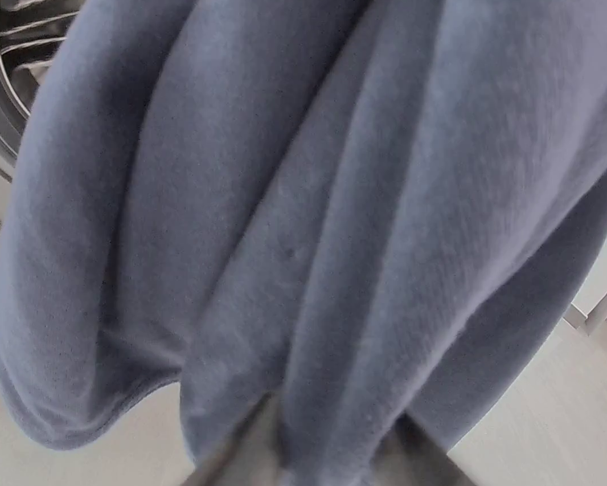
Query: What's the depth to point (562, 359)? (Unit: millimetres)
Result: 914
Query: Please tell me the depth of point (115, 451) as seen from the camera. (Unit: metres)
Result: 0.315
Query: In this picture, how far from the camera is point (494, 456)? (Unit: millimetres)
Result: 488
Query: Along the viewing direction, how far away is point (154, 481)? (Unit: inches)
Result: 12.1
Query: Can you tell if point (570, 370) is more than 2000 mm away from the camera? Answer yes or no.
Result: No.
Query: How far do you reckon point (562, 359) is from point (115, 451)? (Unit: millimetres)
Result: 1457
